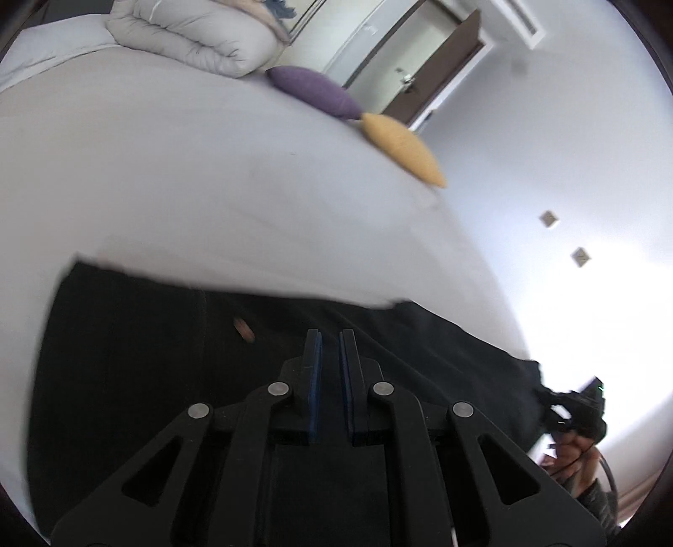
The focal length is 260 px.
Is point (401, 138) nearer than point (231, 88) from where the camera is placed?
No

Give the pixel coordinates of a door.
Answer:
(445,58)

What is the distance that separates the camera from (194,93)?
46.1 centimetres

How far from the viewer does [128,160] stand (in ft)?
0.804

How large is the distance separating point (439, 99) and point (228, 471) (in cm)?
334.9

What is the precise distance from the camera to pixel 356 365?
0.320 ft

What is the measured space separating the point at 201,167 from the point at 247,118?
0.970ft

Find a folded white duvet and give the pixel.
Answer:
[194,38]

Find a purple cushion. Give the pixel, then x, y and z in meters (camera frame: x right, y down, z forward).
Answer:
(316, 90), at (-0.073, -0.816, 0.912)

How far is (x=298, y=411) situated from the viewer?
7.4 cm

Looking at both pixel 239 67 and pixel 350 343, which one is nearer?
pixel 350 343

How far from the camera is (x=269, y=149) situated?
1.541 feet

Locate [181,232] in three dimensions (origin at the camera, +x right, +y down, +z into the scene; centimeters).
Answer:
(-16.4, -4.9, 24.3)

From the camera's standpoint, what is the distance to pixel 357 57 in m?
2.123

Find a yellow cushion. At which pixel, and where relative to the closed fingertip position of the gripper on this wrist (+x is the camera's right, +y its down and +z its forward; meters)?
[403, 150], offset (0.312, -0.596, 0.878)

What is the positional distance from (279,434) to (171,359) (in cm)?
12.8

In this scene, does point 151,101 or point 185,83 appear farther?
point 185,83

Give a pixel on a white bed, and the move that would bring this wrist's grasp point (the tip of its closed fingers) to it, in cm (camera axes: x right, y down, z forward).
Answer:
[189,189], offset (-18.7, -15.0, 15.6)

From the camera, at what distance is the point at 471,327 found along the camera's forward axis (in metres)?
0.481

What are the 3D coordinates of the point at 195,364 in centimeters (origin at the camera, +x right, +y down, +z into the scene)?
(-9.9, 6.3, 16.0)

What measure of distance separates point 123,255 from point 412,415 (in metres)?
0.261

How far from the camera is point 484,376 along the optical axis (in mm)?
342
